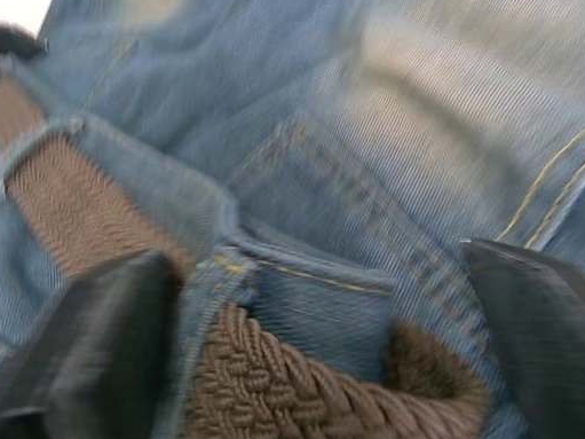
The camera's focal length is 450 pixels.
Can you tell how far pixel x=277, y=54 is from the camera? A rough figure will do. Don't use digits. Eighteen centimetres.
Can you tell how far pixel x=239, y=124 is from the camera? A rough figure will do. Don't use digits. Sixteen centimetres.
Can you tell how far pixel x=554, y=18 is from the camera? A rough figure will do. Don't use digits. Thirteen centimetres.
